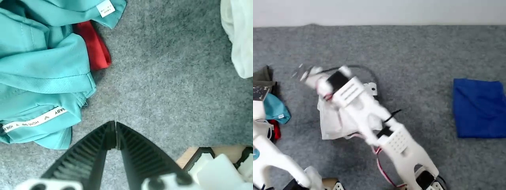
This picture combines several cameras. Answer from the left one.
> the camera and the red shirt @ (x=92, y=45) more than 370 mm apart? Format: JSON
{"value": false}
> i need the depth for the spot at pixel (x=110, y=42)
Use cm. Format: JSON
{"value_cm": 19.5}
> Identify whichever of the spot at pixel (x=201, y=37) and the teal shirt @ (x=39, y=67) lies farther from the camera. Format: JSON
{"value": "spot at pixel (x=201, y=37)"}
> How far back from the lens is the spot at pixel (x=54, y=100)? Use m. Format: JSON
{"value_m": 0.189}
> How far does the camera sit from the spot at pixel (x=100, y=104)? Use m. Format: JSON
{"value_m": 0.220}
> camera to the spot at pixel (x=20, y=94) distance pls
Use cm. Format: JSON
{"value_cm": 17.9}
